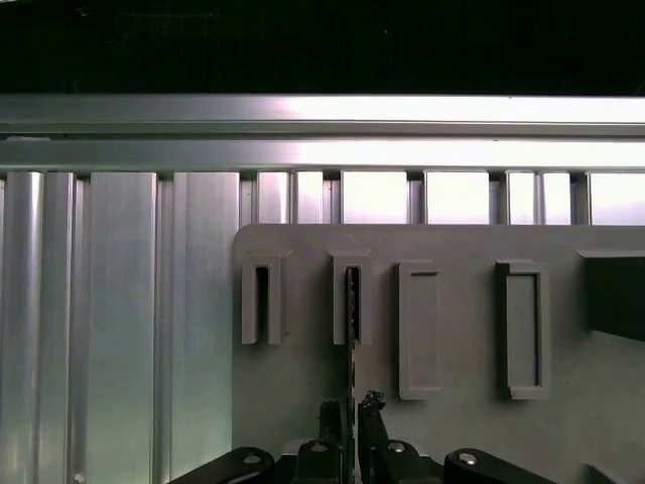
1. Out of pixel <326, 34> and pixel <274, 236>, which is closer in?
pixel <274, 236>
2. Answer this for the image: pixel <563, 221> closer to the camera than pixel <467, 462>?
No
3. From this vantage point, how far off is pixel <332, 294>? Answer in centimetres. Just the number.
18.1
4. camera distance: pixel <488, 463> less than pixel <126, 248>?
Yes
